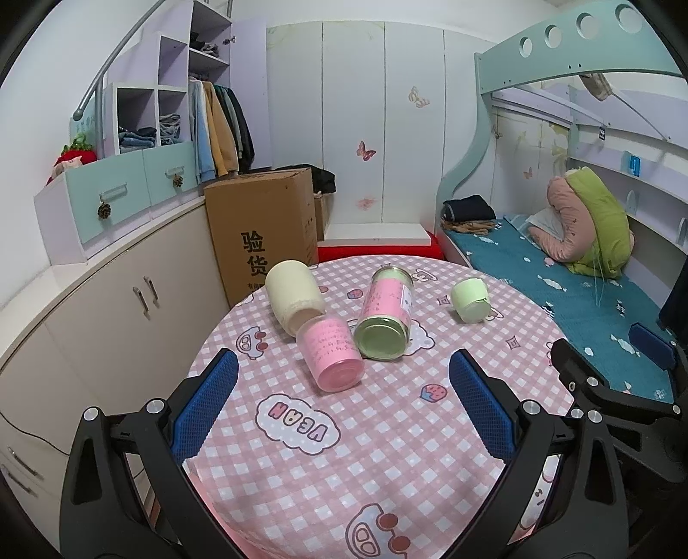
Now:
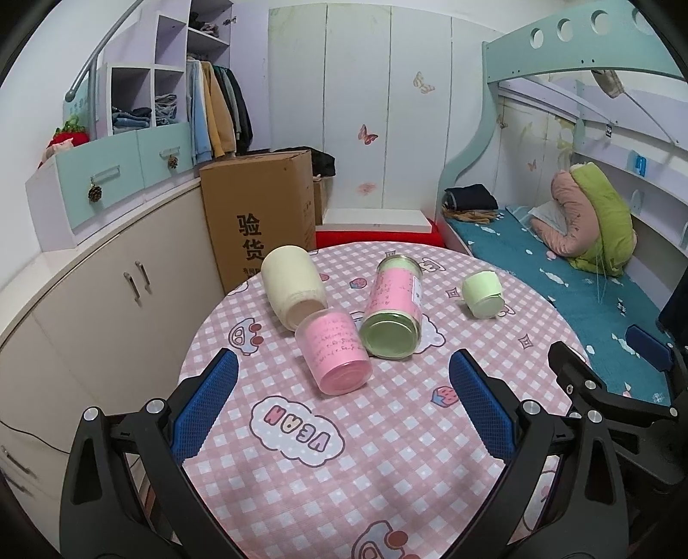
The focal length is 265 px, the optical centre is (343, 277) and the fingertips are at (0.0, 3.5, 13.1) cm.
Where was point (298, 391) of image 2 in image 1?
[299, 389]
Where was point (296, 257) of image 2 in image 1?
[296, 271]
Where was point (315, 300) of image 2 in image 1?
[314, 309]
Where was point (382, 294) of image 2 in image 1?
[374, 302]
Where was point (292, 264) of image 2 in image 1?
[292, 277]
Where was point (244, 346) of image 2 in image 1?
[250, 352]
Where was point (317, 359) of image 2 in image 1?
[315, 359]
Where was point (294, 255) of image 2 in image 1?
[294, 268]
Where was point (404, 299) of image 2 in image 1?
[393, 305]
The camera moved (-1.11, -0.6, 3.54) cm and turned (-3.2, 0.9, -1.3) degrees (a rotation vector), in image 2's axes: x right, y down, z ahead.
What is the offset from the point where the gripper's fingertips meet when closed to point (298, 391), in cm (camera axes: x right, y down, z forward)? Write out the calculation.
Match in image 1: (299, 389)
Lens distortion: small
With the camera's turn undone = (299, 389) rotated by (3.2, -0.9, 1.3) degrees = (293, 371)
Parallax in y = 371 - 391 = -20 px
Pixels from centre = 371 - 277 = 94 px
Depth = (focal length × move down - pixels from centre × move ahead) / parallax = (265 × (-0.6) - 94 × 3.54) / (-20) = (-159 - 332.76) / (-20) = -491.76 / (-20) = 24.6 cm
Right of the camera ≈ -4.5 cm
Down from the camera ≈ 11.5 cm
From the fingertips = (right, down, depth) - fingertips = (-4.5, 11.5, 24.6) - (0.0, 3.5, 13.1) = (-4.5, 8.0, 11.5) cm
Between the fingers? no
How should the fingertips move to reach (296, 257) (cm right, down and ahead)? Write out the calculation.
Match in image 1: (296, 271)
Lens distortion: small
With the camera's turn undone = (296, 271) rotated by (3.2, -0.9, 1.3) degrees = (292, 255)
Parallax in x = 292 - 296 = -4 px, too small to triangulate
Depth by eye ≈ 34.7 cm
Right of the camera = (x - centre x) × depth / focal length = (296 - 343) × 34.7 / 265 = -6.2 cm
Down from the camera = (y - centre y) × depth / focal length = (257 - 277) × 34.7 / 265 = -2.6 cm
From the fingertips = (right, down, depth) - fingertips = (-6.2, -2.6, 34.7) - (0.0, 3.5, 13.1) = (-6.2, -6.1, 21.6) cm
Between the fingers? no
